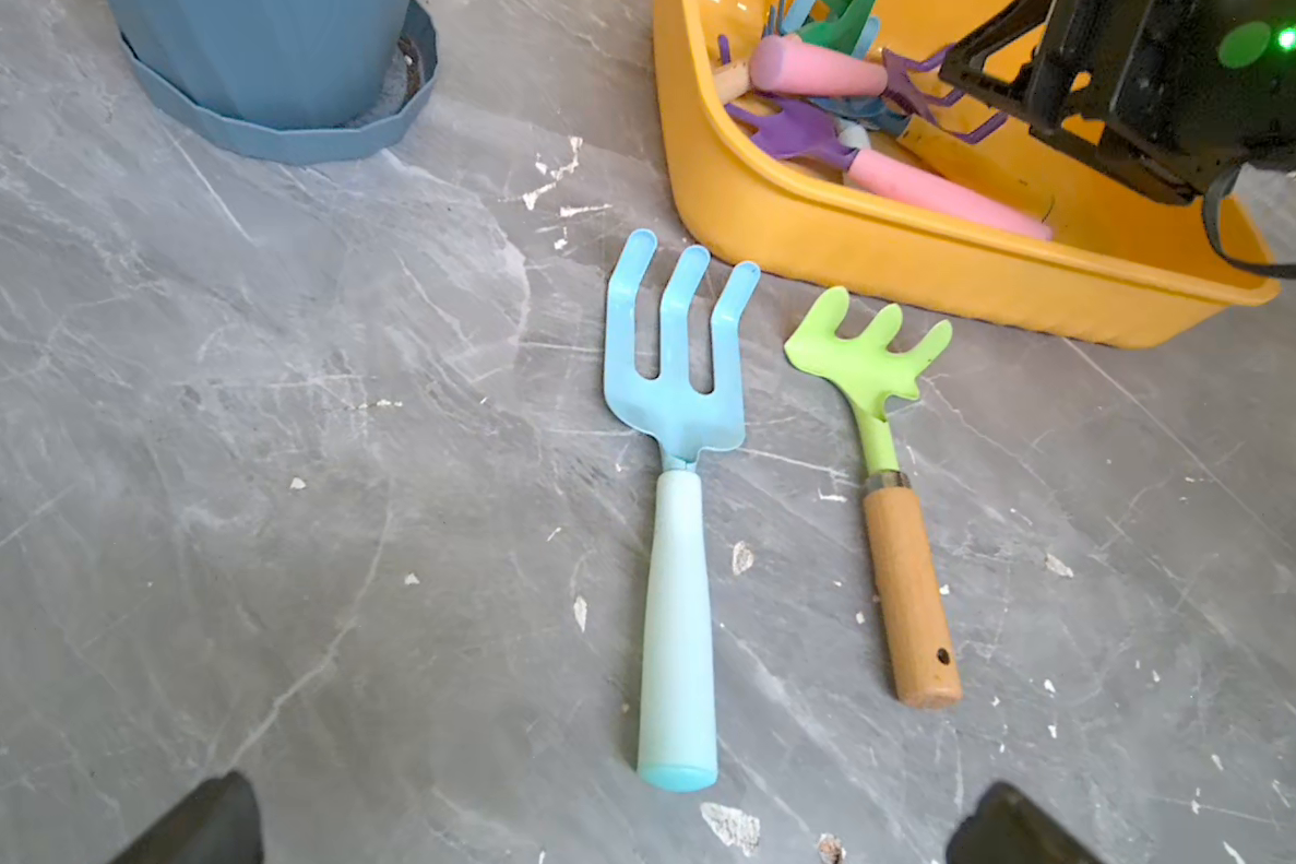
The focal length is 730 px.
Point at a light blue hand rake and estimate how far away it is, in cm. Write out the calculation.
Position in the image: (692, 419)
Edges: (641, 776), (686, 249)
Size in pixels = √((686 - 641)² + (776 - 249)²) = 529 px
Actual size ≈ 20.4 cm
Distance = focal length · actual size / size in pixels = 730 · 20.4 / 529 = 28.2 cm
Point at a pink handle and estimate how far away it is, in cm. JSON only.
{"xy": [787, 64], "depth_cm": 39.3}
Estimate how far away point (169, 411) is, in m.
0.250
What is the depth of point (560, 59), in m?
0.411
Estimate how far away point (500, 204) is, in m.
0.344
